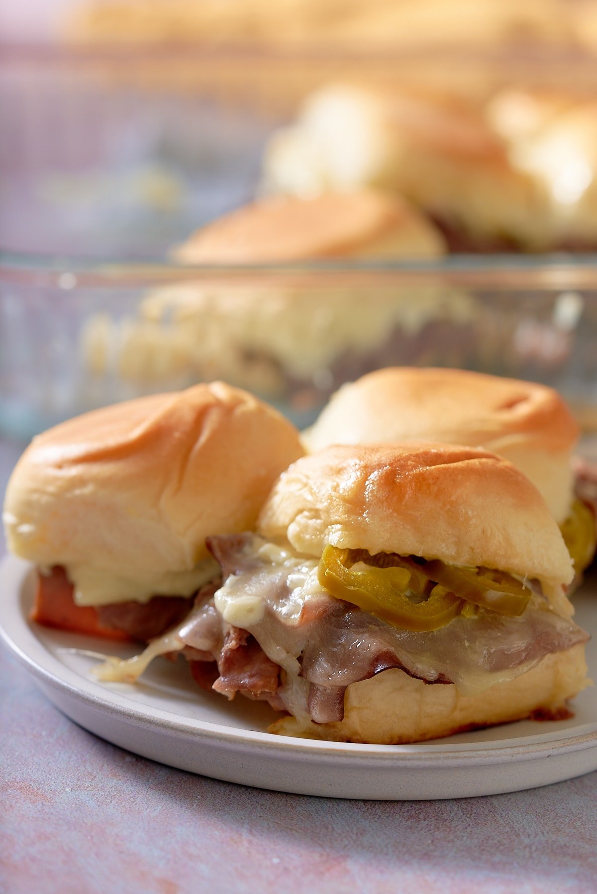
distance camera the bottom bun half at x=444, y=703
approx. 33.1 cm

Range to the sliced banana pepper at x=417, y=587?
approx. 33.3 cm

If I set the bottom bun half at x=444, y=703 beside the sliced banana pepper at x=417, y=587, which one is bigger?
the bottom bun half

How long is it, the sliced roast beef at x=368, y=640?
approx. 7.9 cm

